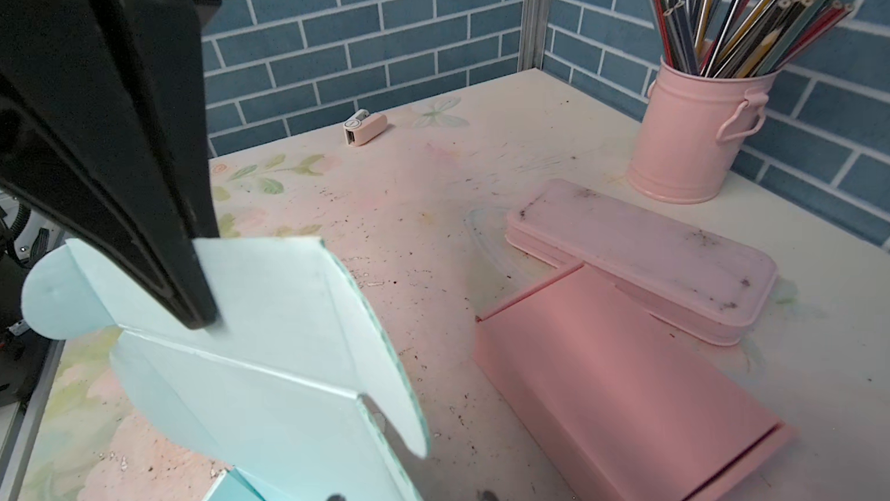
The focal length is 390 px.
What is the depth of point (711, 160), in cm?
37.6
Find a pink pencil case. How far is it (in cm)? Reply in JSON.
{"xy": [638, 263], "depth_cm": 32.0}
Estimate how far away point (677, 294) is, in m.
0.30
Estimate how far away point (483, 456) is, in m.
0.26
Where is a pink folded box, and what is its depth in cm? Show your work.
Pixel: (620, 406)
Edge pixels: (543, 452), (681, 346)
Size in pixels = sqrt((681 - 543)^2 + (452 - 346)^2) = 174 px
True size ≈ 10.8 cm
Distance = focal length * true size / size in pixels = 390 * 10.8 / 174 = 24.2 cm
